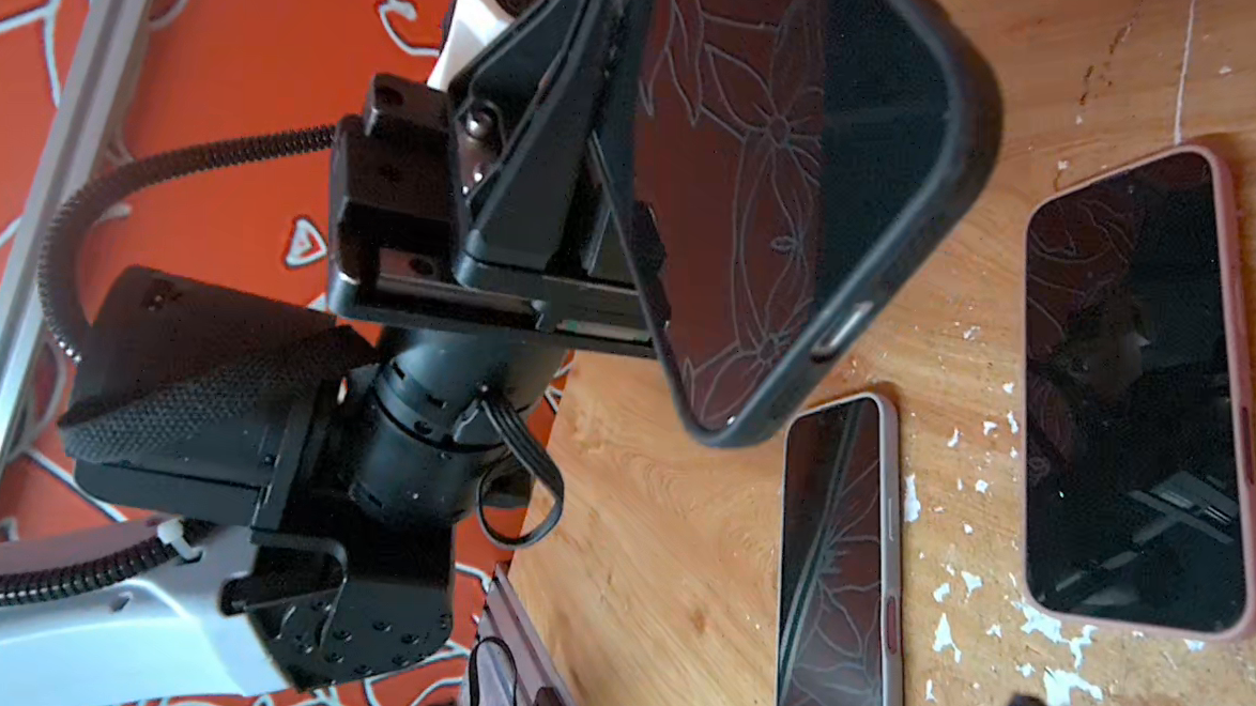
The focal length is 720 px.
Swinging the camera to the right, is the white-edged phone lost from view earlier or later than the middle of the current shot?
Later

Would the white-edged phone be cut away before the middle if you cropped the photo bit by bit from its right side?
Yes

